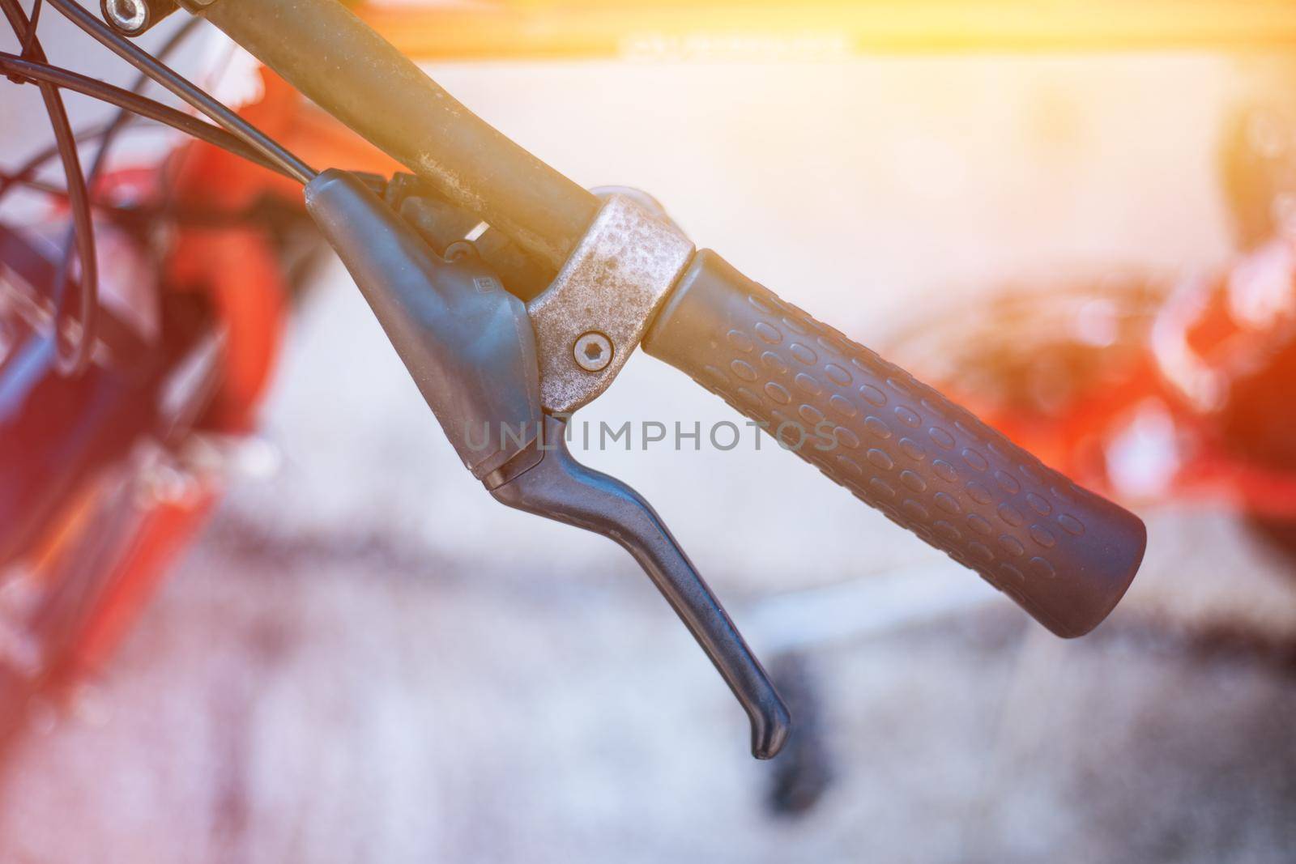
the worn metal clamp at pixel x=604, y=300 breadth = 24 millimetres
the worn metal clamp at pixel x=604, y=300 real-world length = 52 millimetres
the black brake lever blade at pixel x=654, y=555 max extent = 93 millimetres
